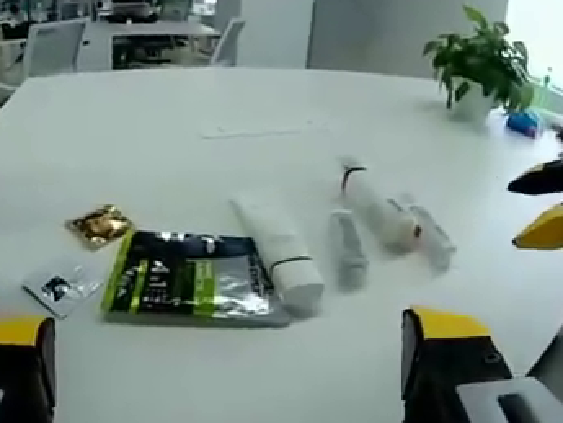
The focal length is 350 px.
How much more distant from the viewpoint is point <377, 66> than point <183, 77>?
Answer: Point <377, 66> is farther from the camera than point <183, 77> by 222.2cm.
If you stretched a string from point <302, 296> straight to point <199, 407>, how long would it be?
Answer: Measured in 3D, the distance from point <302, 296> to point <199, 407> is 12.8cm.
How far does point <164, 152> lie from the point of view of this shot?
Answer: The depth of point <164, 152> is 52.3cm.
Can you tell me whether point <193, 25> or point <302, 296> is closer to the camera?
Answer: For point <193, 25> versus point <302, 296>, closer to the camera is point <302, 296>.
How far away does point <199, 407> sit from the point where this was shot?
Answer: The distance from the camera to point <199, 407> is 21.4cm.
